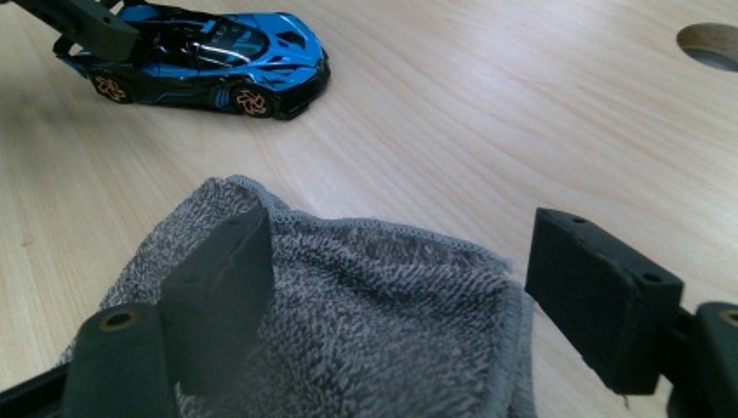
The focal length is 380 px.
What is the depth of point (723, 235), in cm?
15.7
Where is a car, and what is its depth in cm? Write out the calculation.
Position in the image: (209, 67)
Edges: (54, 47), (330, 70)
Size in the image = sqrt((330 - 54)^2 + (70 - 47)^2) = 277 px
True size: about 15.0 cm
Distance = focal length * true size / size in the image = 380 * 15.0 / 277 = 20.6 cm
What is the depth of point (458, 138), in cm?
19.6
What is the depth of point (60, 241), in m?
0.176
